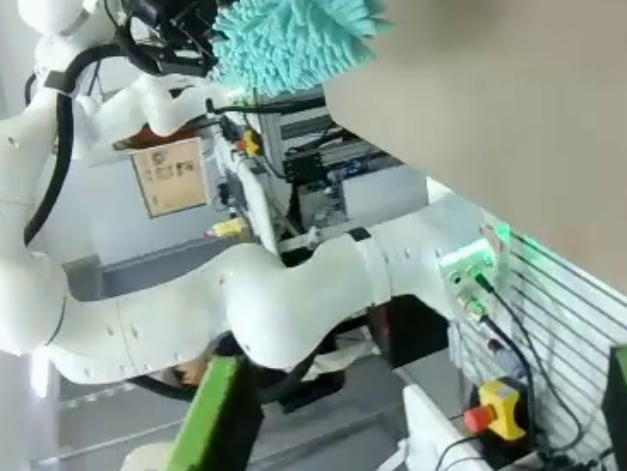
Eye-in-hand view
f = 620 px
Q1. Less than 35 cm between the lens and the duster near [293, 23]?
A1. No

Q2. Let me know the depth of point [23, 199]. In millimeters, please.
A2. Approx. 743 mm

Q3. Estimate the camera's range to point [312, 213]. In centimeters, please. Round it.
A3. Approx. 257 cm

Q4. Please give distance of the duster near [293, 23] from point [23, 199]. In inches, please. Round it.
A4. Approx. 18 in

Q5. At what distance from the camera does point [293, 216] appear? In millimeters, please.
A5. Approx. 2555 mm

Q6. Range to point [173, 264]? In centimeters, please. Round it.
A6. Approx. 584 cm

